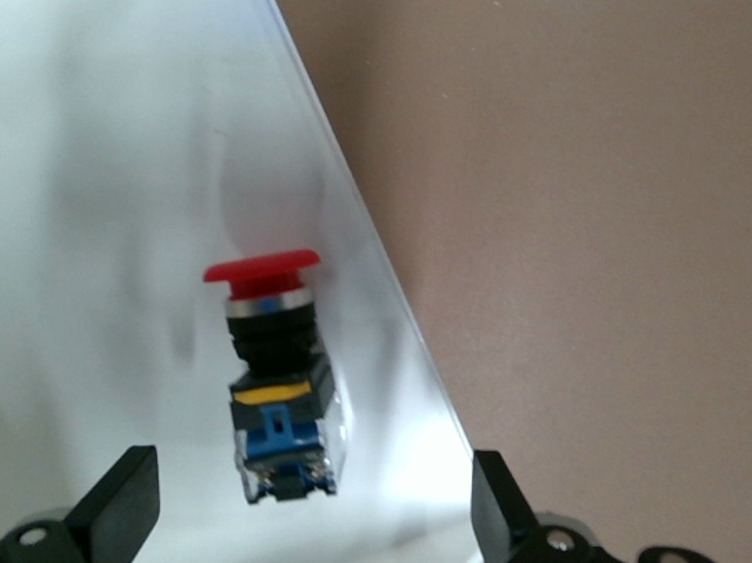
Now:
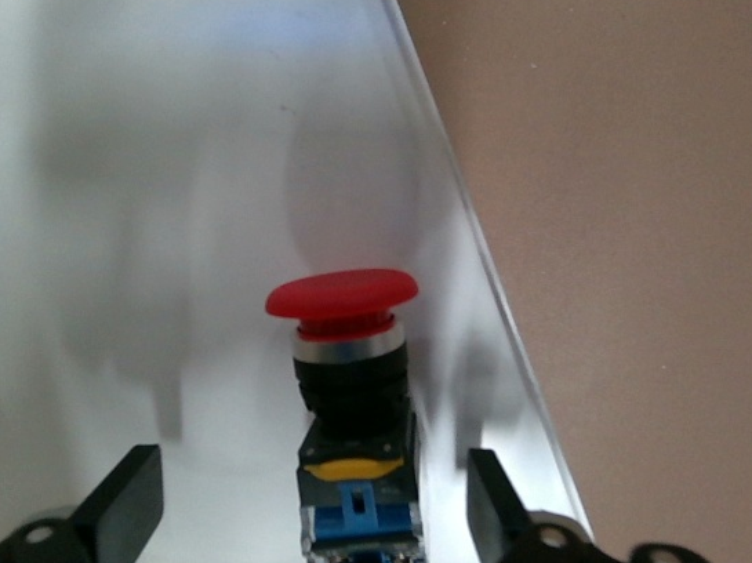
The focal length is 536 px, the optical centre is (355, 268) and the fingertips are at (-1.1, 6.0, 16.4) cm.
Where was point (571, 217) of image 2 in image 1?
[482, 219]
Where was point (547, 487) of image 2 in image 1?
[440, 425]
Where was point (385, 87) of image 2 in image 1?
[293, 114]
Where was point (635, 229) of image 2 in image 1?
[540, 228]
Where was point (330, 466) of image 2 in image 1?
[252, 393]
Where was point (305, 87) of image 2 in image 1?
[232, 115]
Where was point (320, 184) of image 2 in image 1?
[246, 188]
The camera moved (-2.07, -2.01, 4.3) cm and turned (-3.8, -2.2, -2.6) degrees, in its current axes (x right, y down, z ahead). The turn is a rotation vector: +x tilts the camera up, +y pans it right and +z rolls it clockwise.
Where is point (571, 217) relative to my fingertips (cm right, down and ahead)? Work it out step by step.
Match in image 1: (482, 219)
Lens distortion: small
Corrected for the turn = (482, 219) rotated by (3.8, 2.2, 2.6) degrees = (508, 189)
Parallax in x = 508 − 571 = -63 px
Pixels from centre = 508 − 355 = 153 px
Depth = (focal length × move right − pixels from centre × move ahead) / parallax = (536 × (-2.07) − 153 × 4.3) / (-63) = (-1109.52 − 657.9) / (-63) = -1767.42 / (-63) = 28.1 cm
Right of the camera = (x − centre x) × depth / focal length = (571 − 355) × 28.1 / 536 = 11.3 cm
Down from the camera = (y − centre y) × depth / focal length = (217 − 268) × 28.1 / 536 = -2.7 cm
Offset = (right, down, depth) − fingertips = (11.3, -2.7, 28.1) − (-1.1, 6.0, 16.4) = (12.4, -8.7, 11.7) cm
Is that point where the fingertips would close? no
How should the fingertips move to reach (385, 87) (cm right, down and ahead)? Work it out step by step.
Match in image 1: (293, 114)
Lens distortion: small
Corrected for the turn = (293, 114) rotated by (3.8, 2.2, 2.6) degrees = (321, 73)
Parallax in x = 321 − 385 = -64 px
Pixels from centre = 321 − 355 = -34 px
Depth = (focal length × move right − pixels from centre × move ahead) / parallax = (536 × (-2.07) − (-34) × 4.3) / (-64) = (-1109.52 − (-146.2)) / (-64) = -963.32 / (-64) = 15.1 cm
Right of the camera = (x − centre x) × depth / focal length = (385 − 355) × 15.1 / 536 = 0.8 cm
Down from the camera = (y − centre y) × depth / focal length = (87 − 268) × 15.1 / 536 = -5.1 cm
Offset = (right, down, depth) − fingertips = (0.8, -5.1, 15.1) − (-1.1, 6.0, 16.4) = (1.9, -11.1, -1.3) cm
Is that point where the fingertips would close? no
